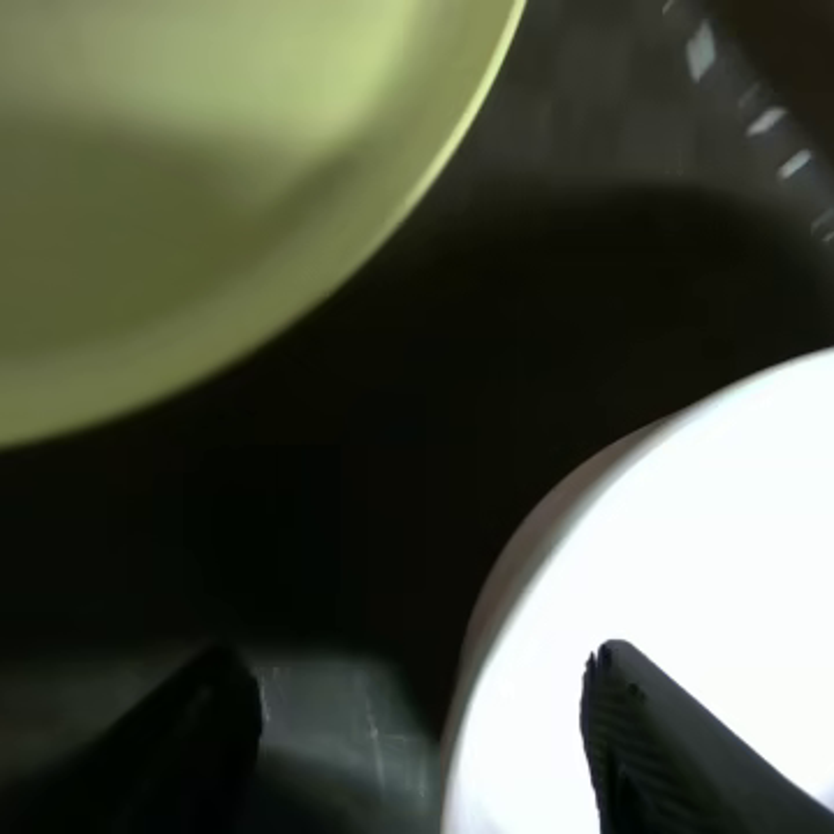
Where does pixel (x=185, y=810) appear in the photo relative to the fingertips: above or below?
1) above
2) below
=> 2)
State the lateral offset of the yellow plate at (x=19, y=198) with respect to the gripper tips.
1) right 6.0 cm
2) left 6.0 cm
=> 2)
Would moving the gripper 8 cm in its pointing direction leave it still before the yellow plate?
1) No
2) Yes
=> 1)
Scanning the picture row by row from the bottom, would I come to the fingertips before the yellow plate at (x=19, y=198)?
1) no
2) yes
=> 2)
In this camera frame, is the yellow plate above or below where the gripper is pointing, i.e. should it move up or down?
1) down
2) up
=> 2)
